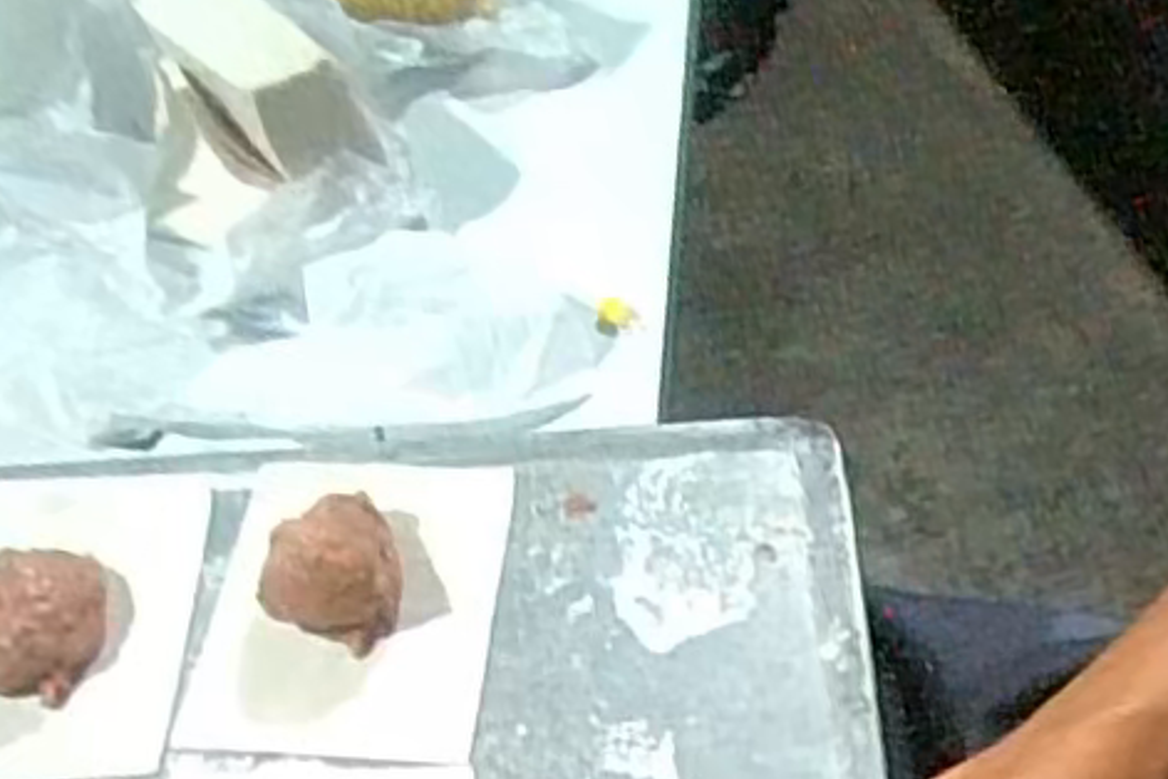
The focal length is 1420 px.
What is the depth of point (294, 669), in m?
0.347
